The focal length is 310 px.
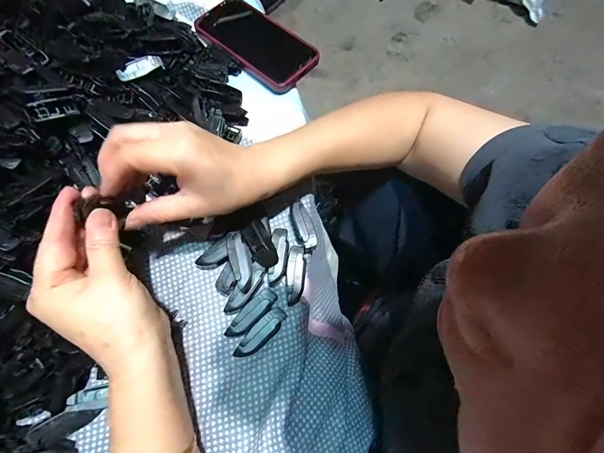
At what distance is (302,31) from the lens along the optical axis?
5.051 feet

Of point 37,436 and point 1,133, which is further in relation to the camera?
point 1,133

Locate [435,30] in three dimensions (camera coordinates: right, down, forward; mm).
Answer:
(624, -914, 1456)

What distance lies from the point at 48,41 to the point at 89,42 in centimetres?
3.8

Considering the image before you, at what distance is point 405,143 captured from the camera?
1.004 ft

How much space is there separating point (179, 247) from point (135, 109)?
148mm

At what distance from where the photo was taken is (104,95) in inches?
12.34

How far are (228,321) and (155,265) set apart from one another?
94mm

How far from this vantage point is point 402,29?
146.3 cm

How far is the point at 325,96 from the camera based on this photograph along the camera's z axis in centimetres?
139.8

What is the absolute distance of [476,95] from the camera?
1.42 metres

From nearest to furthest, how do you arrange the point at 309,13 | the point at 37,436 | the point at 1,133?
the point at 37,436, the point at 1,133, the point at 309,13

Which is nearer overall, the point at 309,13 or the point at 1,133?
the point at 1,133

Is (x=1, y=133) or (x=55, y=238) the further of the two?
(x=1, y=133)

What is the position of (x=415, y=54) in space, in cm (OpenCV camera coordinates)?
(51.6, -78.4, 142.6)

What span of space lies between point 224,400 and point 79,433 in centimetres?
12.5

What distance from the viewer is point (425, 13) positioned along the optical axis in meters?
1.51

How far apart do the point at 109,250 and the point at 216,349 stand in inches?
5.28

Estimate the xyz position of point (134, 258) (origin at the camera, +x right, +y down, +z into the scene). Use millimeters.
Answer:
(-167, 32, 312)

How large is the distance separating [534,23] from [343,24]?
890mm

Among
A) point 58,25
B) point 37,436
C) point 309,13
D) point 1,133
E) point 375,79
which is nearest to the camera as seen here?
point 37,436

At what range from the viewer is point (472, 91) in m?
1.41

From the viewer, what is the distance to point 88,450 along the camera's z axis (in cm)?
26.3
